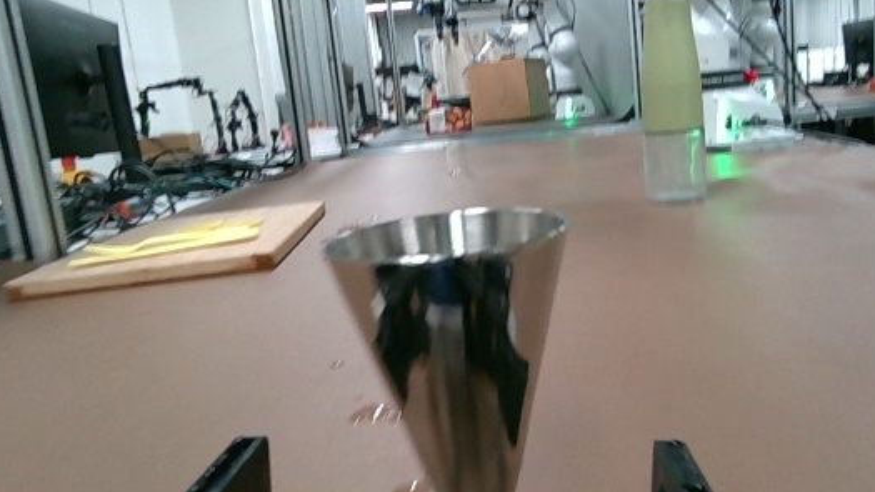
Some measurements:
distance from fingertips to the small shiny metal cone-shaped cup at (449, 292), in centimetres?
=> 5.3
